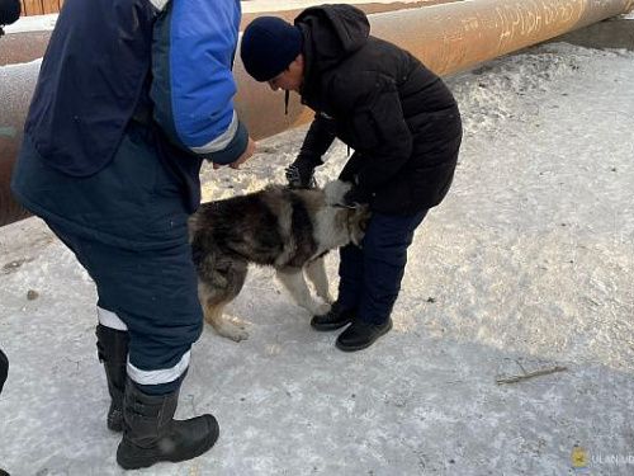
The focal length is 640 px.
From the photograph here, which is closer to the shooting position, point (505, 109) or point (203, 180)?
point (203, 180)

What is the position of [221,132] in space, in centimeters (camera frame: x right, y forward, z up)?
(-32, 213, 35)

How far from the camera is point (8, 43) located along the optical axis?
4.16 m

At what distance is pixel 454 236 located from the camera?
494cm

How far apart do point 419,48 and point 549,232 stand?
2.26m

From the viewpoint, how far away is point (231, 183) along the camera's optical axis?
18.0 ft

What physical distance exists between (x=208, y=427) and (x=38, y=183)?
1395mm

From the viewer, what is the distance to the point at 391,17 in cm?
622

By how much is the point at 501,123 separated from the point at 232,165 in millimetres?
5759

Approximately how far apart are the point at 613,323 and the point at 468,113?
171 inches

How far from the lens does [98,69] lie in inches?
79.0

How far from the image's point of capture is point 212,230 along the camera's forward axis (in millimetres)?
3620

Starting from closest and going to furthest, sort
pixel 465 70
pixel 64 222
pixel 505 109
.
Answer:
pixel 64 222 → pixel 505 109 → pixel 465 70

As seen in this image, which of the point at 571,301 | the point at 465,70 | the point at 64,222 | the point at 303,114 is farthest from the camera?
the point at 465,70

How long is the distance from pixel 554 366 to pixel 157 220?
238 centimetres

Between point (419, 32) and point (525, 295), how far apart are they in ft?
10.2

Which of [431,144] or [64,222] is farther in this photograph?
[431,144]

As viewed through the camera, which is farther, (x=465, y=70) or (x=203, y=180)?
(x=465, y=70)

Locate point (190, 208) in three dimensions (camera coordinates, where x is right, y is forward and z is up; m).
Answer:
(-0.48, 2.41, 0.11)

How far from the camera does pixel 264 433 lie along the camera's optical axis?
3.06 m

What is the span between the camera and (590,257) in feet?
15.2

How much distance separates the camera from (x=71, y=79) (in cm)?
203

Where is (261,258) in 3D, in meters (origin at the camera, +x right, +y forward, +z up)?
(-0.33, 3.78, -0.12)
